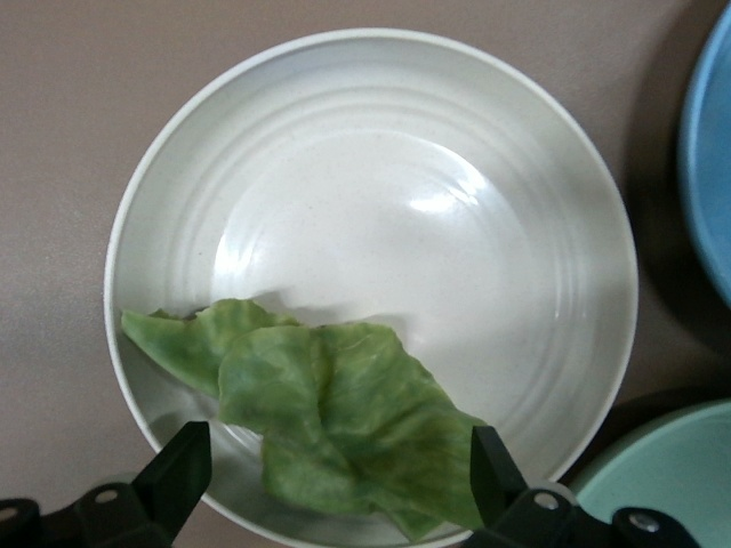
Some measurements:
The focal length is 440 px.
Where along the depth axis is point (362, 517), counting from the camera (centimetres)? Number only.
17.7
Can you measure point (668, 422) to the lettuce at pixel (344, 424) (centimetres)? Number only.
13.2
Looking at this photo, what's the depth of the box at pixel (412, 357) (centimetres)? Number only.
not visible
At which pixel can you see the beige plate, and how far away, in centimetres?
(150, 206), 15.9 centimeters
